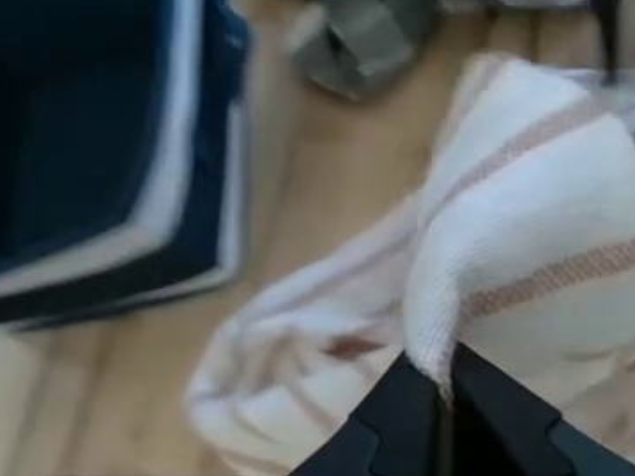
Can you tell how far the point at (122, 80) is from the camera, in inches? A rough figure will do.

20 inches

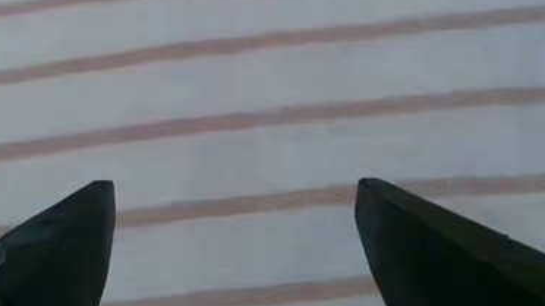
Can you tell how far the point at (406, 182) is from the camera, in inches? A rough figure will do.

7 inches

